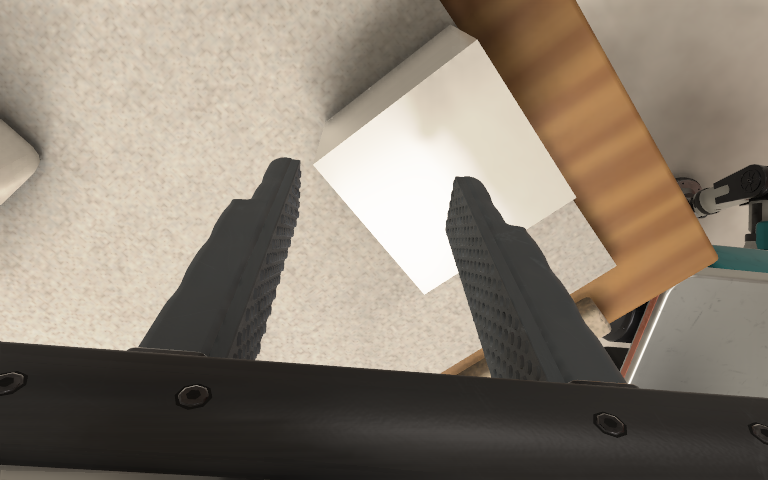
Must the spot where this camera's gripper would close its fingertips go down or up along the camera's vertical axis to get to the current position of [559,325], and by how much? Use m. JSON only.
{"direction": "down", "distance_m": 0.037}

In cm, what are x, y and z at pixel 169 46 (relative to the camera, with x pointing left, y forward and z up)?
(13.3, 32.2, 12.0)

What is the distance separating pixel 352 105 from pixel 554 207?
0.138 metres

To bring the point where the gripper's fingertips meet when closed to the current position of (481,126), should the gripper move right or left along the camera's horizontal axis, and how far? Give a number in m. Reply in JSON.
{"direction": "right", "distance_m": 0.052}

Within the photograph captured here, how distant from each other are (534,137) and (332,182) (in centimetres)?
10.6

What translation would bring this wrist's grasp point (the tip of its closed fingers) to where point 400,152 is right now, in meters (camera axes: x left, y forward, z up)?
(-0.012, 0.058, 0.027)

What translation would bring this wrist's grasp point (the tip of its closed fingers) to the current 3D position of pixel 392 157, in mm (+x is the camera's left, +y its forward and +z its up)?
(-8, 59, 25)

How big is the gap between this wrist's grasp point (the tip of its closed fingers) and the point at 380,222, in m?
0.076

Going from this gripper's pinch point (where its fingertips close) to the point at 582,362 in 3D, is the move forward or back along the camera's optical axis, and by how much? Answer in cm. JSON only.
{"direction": "back", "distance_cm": 10.3}

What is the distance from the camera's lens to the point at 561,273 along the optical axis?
404 mm

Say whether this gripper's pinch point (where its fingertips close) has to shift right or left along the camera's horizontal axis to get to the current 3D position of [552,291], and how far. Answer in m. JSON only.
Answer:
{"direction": "right", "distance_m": 0.045}

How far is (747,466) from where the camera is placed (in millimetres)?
71

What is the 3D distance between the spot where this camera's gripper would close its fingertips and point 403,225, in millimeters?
79

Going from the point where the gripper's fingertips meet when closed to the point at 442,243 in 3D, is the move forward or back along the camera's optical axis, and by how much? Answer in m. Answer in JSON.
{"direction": "forward", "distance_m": 0.083}

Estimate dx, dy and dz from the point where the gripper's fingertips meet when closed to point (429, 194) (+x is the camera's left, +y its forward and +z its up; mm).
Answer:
(-28, 69, 7)

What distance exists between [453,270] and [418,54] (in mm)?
131

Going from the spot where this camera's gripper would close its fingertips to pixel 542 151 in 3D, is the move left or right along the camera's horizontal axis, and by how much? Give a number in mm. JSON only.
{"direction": "right", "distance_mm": 85}

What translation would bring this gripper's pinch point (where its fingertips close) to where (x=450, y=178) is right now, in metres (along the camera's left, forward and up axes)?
(-0.038, 0.065, 0.015)

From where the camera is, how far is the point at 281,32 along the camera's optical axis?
0.320m

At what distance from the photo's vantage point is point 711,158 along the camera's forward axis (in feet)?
3.739
